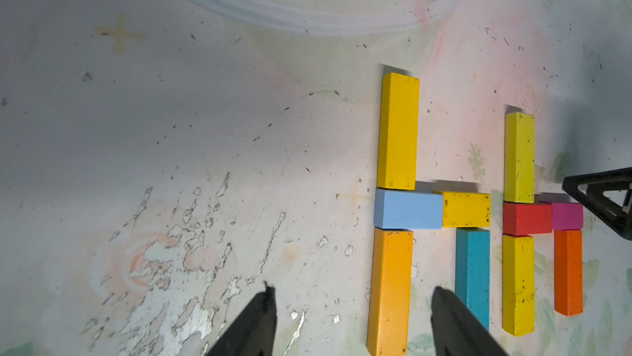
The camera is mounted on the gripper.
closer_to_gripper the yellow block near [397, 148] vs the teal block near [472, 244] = the yellow block
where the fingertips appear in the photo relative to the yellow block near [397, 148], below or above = below
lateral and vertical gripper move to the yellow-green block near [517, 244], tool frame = 16.5 cm right, then 12.3 cm down
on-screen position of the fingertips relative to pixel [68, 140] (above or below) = below
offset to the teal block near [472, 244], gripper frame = 10.8 cm right, then 10.4 cm down, then 11.8 cm forward
